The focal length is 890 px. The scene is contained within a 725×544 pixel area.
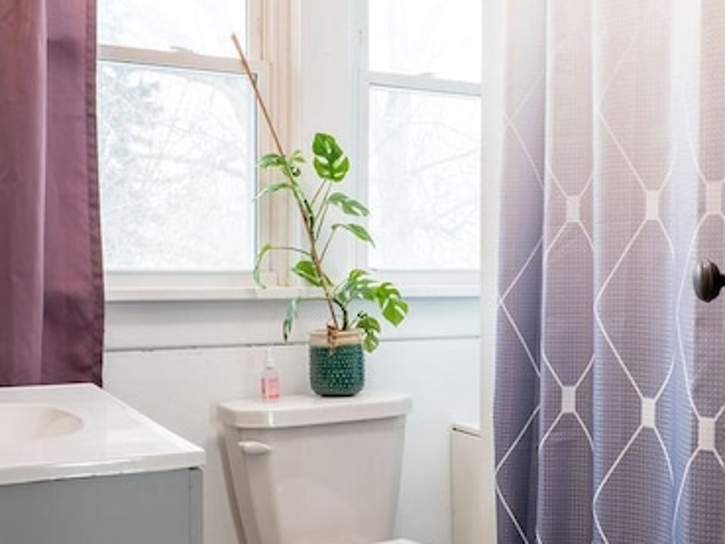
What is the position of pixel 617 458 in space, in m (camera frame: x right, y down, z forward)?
(0.43, 0.32, 1.47)

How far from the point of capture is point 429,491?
2.28m

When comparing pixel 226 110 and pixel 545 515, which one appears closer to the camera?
pixel 545 515

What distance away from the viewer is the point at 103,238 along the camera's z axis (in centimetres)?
204

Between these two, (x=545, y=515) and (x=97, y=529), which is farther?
(x=545, y=515)

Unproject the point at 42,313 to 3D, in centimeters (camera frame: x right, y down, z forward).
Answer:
(-64, 8, 184)

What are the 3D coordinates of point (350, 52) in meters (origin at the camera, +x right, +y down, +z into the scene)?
(-0.03, -0.55, 2.24)

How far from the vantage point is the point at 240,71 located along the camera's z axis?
218 cm

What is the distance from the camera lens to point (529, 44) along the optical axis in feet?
5.67

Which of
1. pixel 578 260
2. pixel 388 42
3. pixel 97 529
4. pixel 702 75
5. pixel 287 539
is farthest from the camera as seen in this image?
pixel 388 42

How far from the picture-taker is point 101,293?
76.3 inches

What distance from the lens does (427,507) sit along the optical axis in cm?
228

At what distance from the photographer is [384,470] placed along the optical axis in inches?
78.8

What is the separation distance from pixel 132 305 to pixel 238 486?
0.46m

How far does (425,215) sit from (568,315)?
84cm

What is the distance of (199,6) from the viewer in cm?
218

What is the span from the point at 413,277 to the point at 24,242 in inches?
38.3

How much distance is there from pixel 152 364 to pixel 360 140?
76 centimetres

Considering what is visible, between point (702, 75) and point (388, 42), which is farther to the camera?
point (388, 42)

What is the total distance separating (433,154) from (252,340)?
0.72 m

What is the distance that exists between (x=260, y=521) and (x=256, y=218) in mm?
721

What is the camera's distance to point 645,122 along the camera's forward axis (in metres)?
1.45

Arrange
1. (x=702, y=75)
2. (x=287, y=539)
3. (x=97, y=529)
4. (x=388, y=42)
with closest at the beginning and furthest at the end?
(x=97, y=529) < (x=702, y=75) < (x=287, y=539) < (x=388, y=42)
